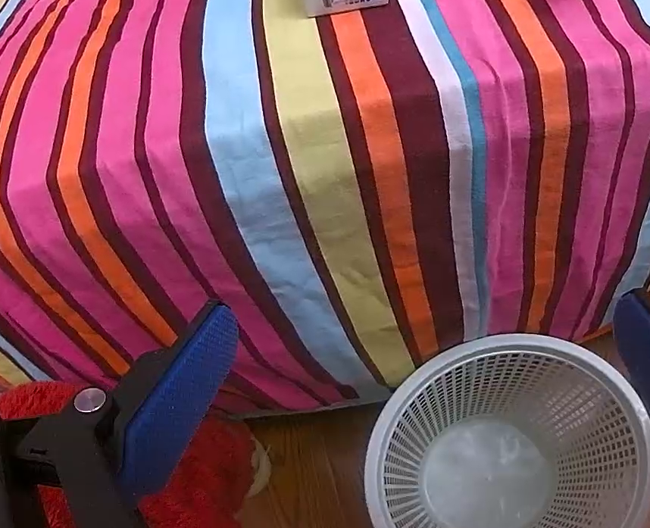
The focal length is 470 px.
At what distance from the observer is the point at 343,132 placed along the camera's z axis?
215 mm

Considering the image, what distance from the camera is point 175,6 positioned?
0.883 ft

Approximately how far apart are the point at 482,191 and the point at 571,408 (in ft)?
1.023

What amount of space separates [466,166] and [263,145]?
4.08 inches

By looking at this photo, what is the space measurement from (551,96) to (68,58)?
310mm

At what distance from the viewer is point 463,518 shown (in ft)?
1.651

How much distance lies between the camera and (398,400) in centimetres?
37.9

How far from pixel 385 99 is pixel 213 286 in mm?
148

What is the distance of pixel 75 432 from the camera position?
7.5 cm

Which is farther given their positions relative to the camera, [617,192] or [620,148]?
[617,192]

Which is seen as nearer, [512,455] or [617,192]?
[617,192]

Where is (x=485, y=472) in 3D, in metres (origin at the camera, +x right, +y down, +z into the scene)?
(0.187, 0.273, 0.527)

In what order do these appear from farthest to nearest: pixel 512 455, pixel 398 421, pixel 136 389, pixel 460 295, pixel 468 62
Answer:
pixel 512 455, pixel 398 421, pixel 460 295, pixel 468 62, pixel 136 389

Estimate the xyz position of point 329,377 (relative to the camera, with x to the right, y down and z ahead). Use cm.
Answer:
(0.1, 9.5, 38.2)

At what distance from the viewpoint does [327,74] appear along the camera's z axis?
218mm

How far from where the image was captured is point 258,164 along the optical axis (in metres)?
0.222

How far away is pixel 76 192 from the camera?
227 millimetres
